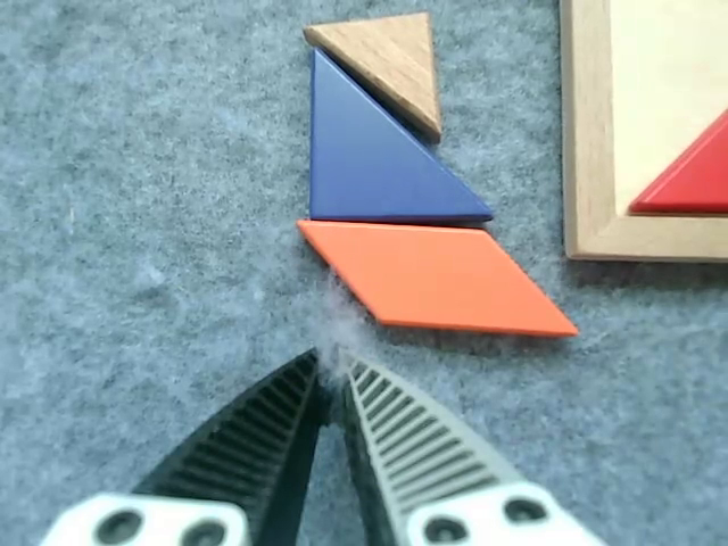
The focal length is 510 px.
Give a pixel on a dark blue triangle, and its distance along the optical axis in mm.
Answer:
[371,164], 130 mm

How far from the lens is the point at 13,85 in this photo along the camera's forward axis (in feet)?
0.487

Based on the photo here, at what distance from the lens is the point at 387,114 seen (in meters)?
0.132

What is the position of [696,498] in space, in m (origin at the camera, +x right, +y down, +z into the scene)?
(0.081, 0.055, 0.125)

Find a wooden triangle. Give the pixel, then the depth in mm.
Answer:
[388, 58], 133 mm

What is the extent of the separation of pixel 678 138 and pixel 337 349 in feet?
0.338

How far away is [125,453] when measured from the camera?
0.438 feet

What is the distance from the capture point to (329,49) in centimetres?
13.5

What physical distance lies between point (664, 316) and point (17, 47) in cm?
19.5

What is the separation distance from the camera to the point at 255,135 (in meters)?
0.142

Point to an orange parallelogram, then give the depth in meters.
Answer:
(438, 280), 0.125 meters

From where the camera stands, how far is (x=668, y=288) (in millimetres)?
132

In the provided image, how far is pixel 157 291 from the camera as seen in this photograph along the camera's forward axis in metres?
0.138

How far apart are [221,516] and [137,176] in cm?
10.2

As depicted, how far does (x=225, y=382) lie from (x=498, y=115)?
0.334 feet

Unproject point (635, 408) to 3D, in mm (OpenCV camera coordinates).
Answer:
(68, 33, 129)

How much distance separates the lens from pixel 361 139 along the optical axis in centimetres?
13.1
